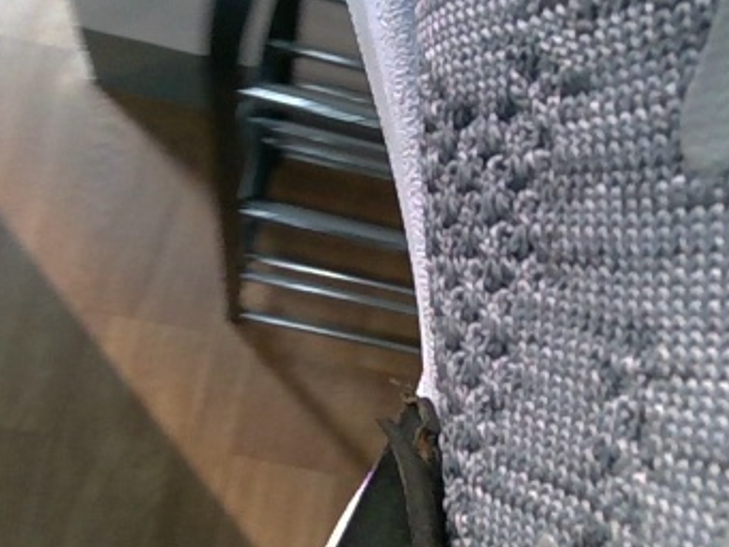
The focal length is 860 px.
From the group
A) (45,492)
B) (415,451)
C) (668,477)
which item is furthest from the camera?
(45,492)

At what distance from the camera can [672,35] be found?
61 millimetres

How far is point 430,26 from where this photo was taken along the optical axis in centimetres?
8.0

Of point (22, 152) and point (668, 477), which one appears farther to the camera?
point (22, 152)

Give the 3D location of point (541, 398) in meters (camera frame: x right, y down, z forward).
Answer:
(0.015, 0.010, 0.071)

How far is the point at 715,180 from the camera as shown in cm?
6.0

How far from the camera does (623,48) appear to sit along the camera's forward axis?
0.063 m

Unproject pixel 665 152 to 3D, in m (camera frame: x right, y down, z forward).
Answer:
(0.022, -0.009, 0.062)

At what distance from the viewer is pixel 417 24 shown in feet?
0.274

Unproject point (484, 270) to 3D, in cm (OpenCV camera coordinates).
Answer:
(1.1, 0.0, 7.6)

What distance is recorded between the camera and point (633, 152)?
64 mm

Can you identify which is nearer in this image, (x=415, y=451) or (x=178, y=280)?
(x=415, y=451)

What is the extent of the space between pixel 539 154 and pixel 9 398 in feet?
2.258

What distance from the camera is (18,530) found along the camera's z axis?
0.665 metres

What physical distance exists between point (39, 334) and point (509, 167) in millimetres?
684

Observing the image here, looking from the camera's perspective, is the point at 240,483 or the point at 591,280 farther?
the point at 240,483

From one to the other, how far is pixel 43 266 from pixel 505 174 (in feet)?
2.275

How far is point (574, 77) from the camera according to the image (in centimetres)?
6.6

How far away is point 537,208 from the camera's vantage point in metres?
0.070

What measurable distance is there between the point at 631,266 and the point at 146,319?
0.680 meters

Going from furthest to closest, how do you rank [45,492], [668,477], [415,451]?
[45,492], [415,451], [668,477]

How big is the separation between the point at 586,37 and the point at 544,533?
0.039 m

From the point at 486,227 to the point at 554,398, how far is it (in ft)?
0.052
